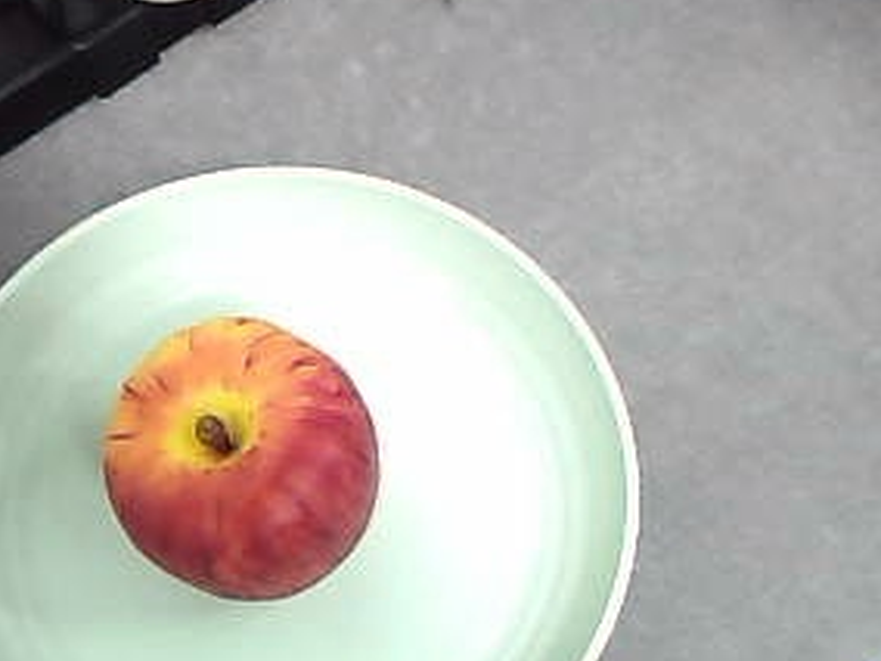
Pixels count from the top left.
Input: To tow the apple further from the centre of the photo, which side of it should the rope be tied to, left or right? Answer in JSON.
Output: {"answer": "left"}
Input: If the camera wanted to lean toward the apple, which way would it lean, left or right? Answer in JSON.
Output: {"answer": "left"}
